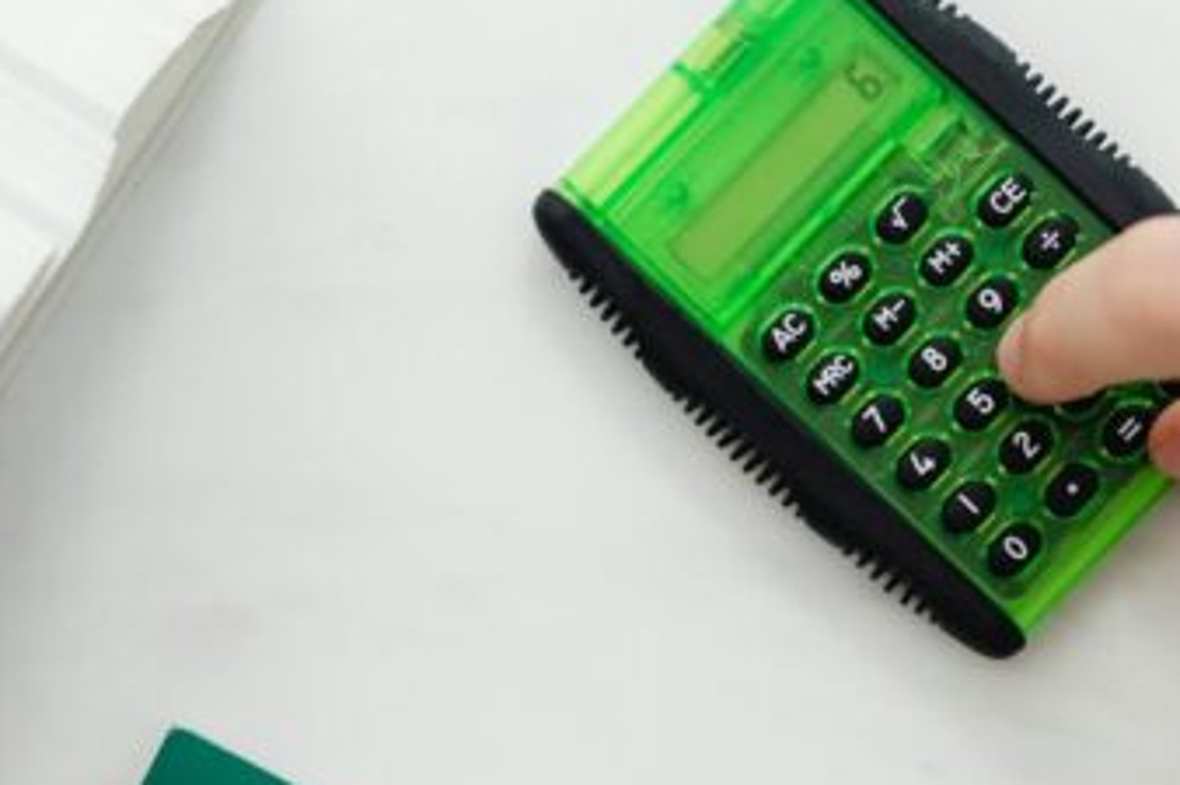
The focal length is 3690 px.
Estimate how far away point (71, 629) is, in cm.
58.3
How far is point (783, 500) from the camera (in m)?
0.574
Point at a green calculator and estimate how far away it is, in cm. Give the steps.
Location: (874, 280)
Endpoints: (727, 8), (1049, 615)
Span in the image = √((1049 - 727)² + (615 - 8)²) = 687 px
Real span ≈ 10.6 cm
Depth = focal length · real span / span in the image = 3690 · 10.6 / 687 = 56.9 cm
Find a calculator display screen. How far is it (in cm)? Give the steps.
Location: (783, 172)
Endpoints: (692, 270), (885, 68)
Span in the image = √((885 - 692)² + (270 - 68)²) = 279 px
Real span ≈ 4.3 cm
Depth = focal length · real span / span in the image = 3690 · 4.3 / 279 = 56.9 cm
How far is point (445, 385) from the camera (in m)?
0.580
